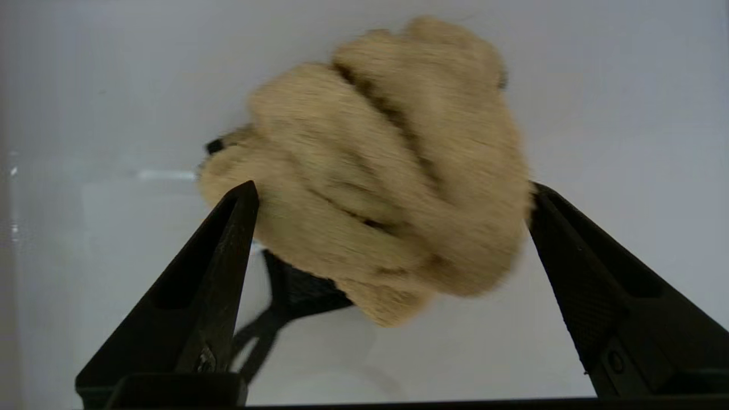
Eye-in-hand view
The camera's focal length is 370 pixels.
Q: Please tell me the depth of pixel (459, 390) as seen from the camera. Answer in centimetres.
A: It's about 19.9 centimetres away.
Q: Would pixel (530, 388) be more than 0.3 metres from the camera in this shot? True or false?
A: False
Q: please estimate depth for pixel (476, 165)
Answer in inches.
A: 4.4 inches, roughly.
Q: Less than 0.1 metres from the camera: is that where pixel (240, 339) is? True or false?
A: False
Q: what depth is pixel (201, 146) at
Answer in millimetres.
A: Roughly 186 millimetres from the viewpoint.
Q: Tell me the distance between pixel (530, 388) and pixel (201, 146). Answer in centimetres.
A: Close to 21.9 centimetres.
